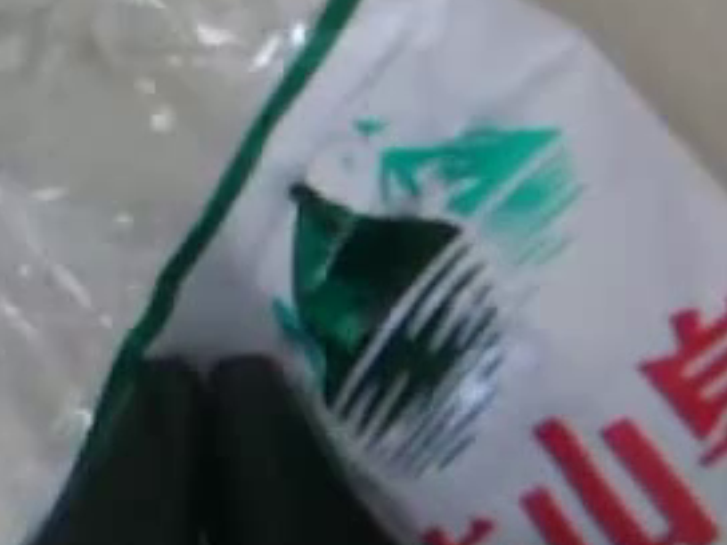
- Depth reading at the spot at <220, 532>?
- The spot at <220, 532> sits about 3.9 inches away.
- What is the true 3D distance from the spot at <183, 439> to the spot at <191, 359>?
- About 0.7 inches, straight-line.
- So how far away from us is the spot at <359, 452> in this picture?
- It's roughly 4.0 inches from the lens.
